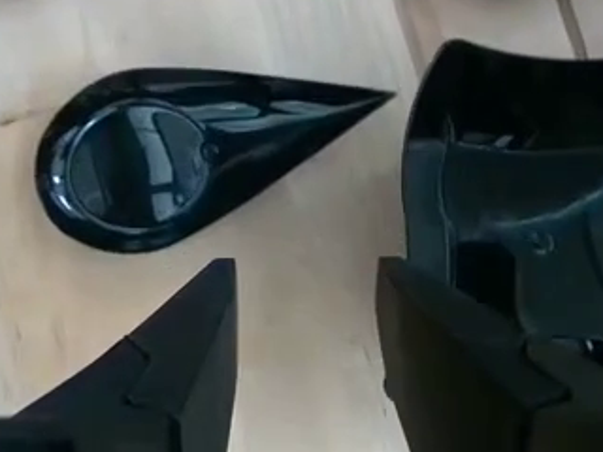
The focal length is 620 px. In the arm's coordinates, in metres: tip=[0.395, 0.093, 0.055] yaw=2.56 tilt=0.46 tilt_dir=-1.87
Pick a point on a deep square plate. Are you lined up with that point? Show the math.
Deep square plate: at (583, 257)
Going straight down, the gripper lands at: (331, 270)
Gap right in the picture ≈ 0.067 m
Gap up in the picture ≈ 0.004 m
Picture right, in the arm's axes = (cos(yaw), sin(yaw)) = (cos(2.56), sin(2.56)) = (-0.836, 0.549)
Picture up, in the arm's axes = (-sin(yaw), cos(yaw)) = (-0.549, -0.836)
Move = gap right * picture right + gap up * picture up = 0.067 * (-0.836, 0.549) + 0.004 * (-0.549, -0.836) = (-0.058, 0.033) m
New position = tip + move = (0.395, 0.093) + (-0.058, 0.033) = (0.337, 0.126) m
Distance to move = sqrt((-0.058)^2 + 0.033^2) = 0.067 m
Lined up (within 0.02 m)? 0.067 >= 0.02, so no
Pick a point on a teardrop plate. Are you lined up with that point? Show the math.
Teardrop plate: at (193, 155)
Going straight down, the gripper lands at: (331, 270)
Gap right in the picture ≈ -0.037 m
Gap up in the picture ≈ 0.031 m
Picture right, in the arm's axes = (cos(yaw), sin(yaw)) = (cos(2.56), sin(2.56)) = (-0.836, 0.549)
Picture up, in the arm's axes = (-sin(yaw), cos(yaw)) = (-0.549, -0.836)
Move = gap right * picture right + gap up * picture up = -0.037 * (-0.836, 0.549) + 0.031 * (-0.549, -0.836) = (0.014, -0.046) m
New position = tip + move = (0.395, 0.093) + (0.014, -0.046) = (0.409, 0.047) m
Distance to move = sqrt(0.014^2 + (-0.046)^2) = 0.048 m
Lined up (within 0.02 m)? 0.048 >= 0.02, so no
